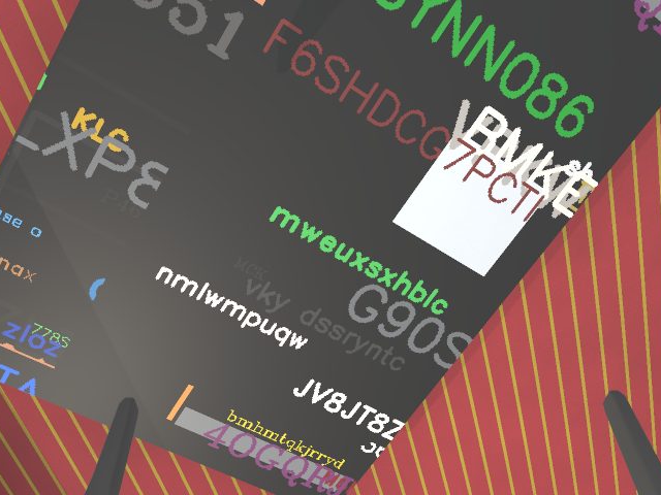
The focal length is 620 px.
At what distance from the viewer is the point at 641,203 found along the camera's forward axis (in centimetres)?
21.8

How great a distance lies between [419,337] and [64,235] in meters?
0.114

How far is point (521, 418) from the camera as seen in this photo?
250 millimetres

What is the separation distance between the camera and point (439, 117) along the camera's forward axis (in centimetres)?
17.7

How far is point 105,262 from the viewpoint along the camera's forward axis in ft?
0.603

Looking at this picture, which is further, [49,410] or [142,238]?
[49,410]

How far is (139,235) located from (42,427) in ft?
0.318

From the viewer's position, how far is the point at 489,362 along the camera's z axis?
23.7 centimetres

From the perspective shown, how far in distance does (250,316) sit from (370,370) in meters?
0.045

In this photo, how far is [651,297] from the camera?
9.20 inches

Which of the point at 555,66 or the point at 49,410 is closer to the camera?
the point at 555,66

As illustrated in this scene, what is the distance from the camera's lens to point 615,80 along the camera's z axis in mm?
179

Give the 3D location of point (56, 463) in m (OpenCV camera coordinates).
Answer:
(-0.103, 0.081, 0.234)

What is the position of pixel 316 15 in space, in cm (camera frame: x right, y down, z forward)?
(-0.4, -6.1, 16.3)

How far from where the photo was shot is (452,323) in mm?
205

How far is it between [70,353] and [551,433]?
0.187 metres

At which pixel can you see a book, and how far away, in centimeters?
(292,209), 18.3 centimeters

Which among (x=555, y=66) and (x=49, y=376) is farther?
(x=49, y=376)
